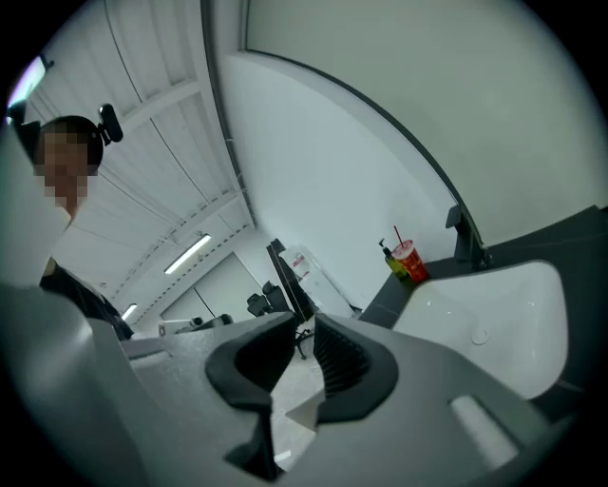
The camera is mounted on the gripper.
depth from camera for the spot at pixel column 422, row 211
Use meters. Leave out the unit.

0.448

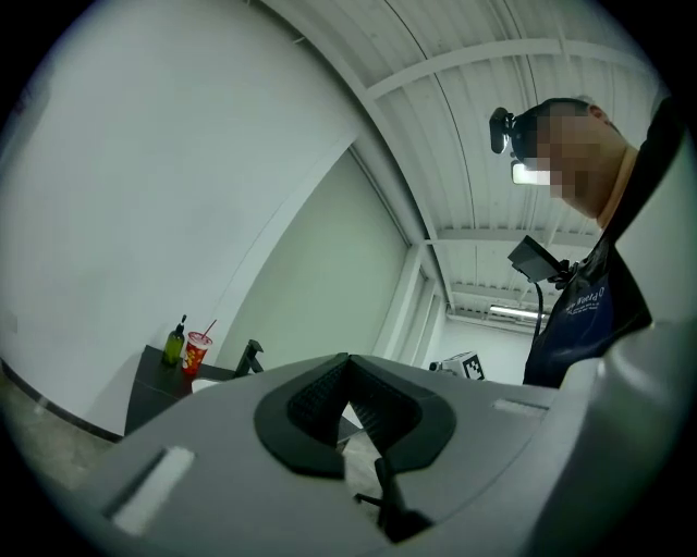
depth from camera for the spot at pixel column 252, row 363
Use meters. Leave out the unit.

0.561

